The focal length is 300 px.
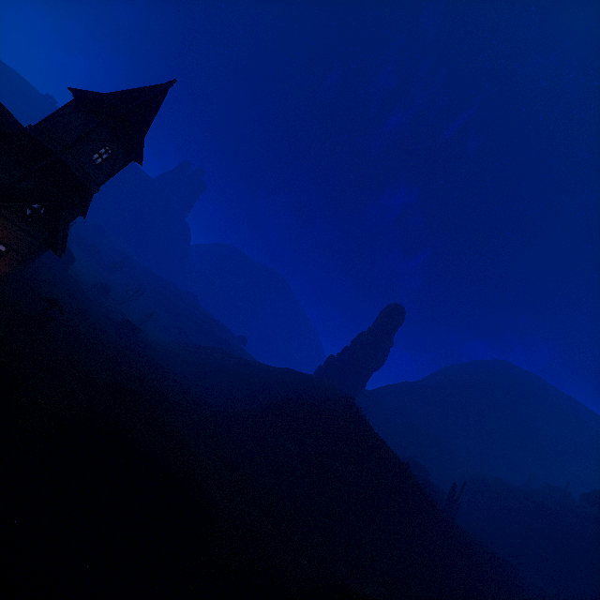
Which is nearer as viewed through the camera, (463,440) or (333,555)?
(333,555)

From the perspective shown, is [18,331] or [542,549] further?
[542,549]

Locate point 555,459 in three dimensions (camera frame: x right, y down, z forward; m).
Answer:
(60.14, 37.63, 70.62)

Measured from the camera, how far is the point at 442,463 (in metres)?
62.9

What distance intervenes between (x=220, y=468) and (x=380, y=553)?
46.2ft

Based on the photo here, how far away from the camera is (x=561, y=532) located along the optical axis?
4025cm

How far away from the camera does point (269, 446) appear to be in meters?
31.2

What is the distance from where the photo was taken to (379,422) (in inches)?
2980

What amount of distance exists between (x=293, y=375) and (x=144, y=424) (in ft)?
121

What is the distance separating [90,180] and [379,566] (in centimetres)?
3457

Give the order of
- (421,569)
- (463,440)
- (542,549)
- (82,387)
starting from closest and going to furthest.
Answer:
(82,387)
(421,569)
(542,549)
(463,440)

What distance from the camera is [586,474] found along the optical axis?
67375 millimetres

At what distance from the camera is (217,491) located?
19.1 metres

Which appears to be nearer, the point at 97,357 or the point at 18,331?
the point at 18,331

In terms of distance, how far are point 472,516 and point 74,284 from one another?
70.3m

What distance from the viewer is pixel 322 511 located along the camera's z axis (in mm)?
24922

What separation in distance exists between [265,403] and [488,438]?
6952cm

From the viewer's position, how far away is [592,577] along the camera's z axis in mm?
34625

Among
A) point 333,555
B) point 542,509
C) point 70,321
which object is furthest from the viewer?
point 542,509

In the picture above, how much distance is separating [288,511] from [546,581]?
112 ft

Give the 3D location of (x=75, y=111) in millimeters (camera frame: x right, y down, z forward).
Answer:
(-14396, -12112, 19234)

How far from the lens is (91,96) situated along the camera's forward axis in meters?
19.7

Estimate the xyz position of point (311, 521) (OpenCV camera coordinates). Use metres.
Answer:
(0.94, 17.75, 24.02)
